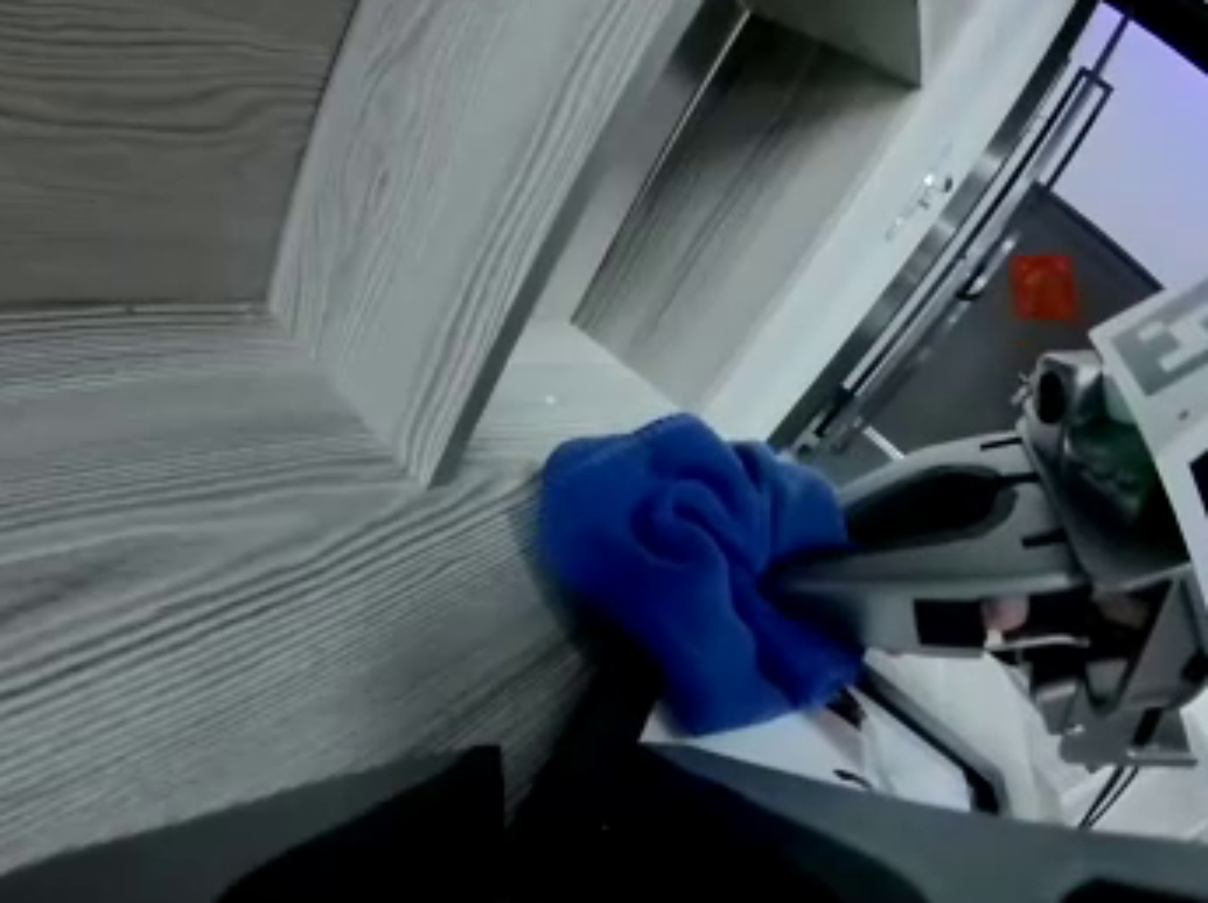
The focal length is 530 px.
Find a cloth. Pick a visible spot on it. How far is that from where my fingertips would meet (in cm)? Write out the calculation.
Where the fingertips would meet: at (592, 749), depth ~ 11.0 cm
Cloth: at (667, 523), depth ~ 15.3 cm
Ahead = object depth - fingertip depth = 15.3 - 11.0 = 4.3 cm
Right of the fingertips ~ 2.5 cm
Down from the fingertips ~ -4.9 cm
Total distance = sqrt(ahead**2 + right**2 + down**2) = sqrt(4.3**2 + 2.5**2 + (-4.9)**2) = 7.0 cm
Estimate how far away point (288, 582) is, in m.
0.122
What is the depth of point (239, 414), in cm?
15.7
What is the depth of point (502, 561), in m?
0.166
